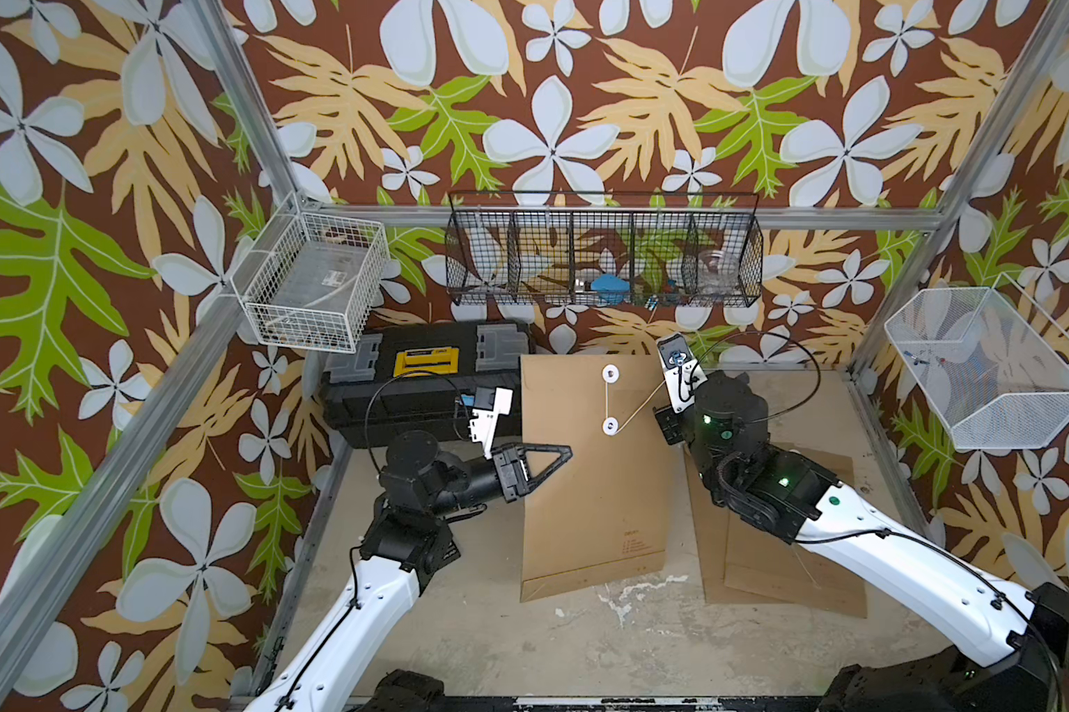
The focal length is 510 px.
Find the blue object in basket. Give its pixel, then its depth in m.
(613, 288), 0.961 m
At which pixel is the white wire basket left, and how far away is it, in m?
(310, 281), 0.863 m
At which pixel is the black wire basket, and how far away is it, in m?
(574, 250), 0.991 m
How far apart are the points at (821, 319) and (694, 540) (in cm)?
60.2
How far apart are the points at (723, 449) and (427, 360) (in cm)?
68.5
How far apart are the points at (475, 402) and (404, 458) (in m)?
0.120
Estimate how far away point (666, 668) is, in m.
0.814
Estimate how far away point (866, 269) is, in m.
1.061
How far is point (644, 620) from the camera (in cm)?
85.9
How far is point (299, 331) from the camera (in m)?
0.795
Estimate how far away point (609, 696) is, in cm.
78.8
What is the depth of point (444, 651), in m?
0.832
